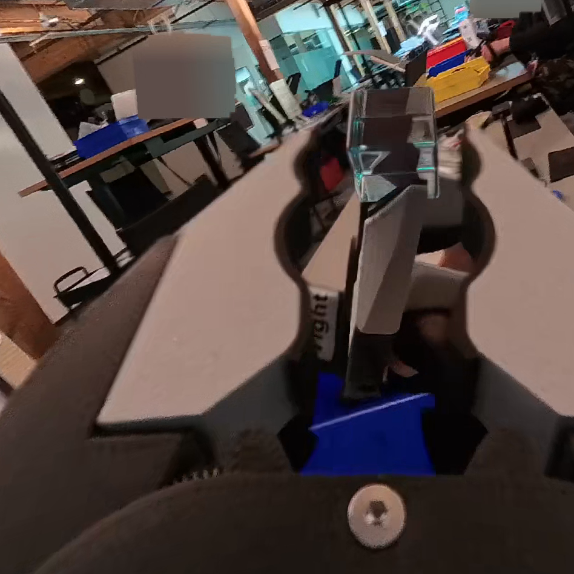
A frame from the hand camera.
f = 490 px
| farther from viewpoint the point at <442, 65> vs the point at <503, 417> | the point at <442, 65> |
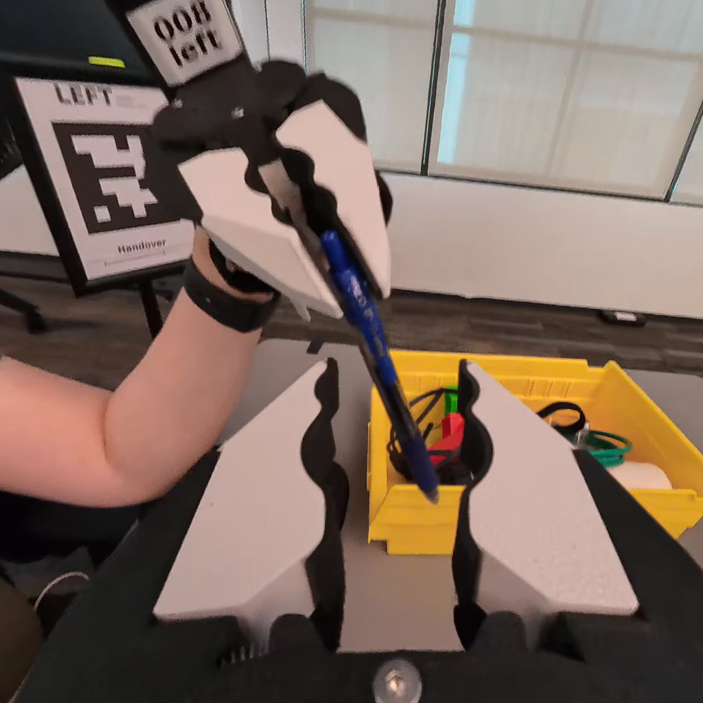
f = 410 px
| farther from viewpoint the point at <191, 127> vs the point at <278, 359> | the point at <278, 359> |
